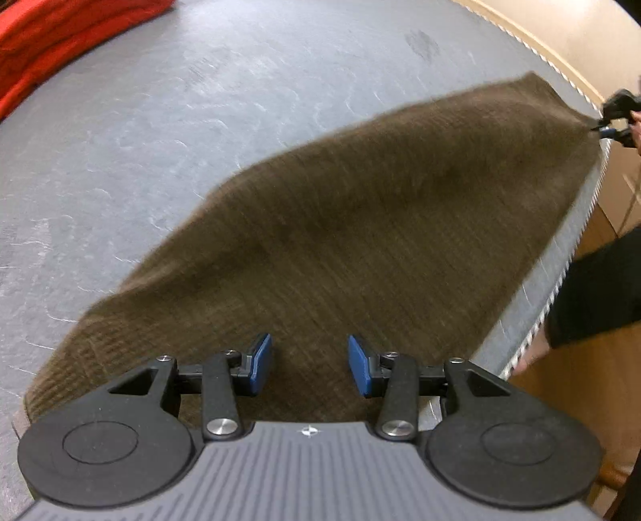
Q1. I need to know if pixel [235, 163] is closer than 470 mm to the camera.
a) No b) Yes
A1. b)

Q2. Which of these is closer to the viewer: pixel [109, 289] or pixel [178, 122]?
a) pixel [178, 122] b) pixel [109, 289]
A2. b)

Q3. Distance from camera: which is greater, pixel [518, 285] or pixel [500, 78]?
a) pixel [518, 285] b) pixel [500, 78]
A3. b)

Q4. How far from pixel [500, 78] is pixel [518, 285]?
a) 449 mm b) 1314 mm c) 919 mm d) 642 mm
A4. a)

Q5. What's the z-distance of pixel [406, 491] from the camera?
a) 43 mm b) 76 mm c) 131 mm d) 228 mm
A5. a)

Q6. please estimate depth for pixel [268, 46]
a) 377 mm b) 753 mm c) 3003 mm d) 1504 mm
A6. a)

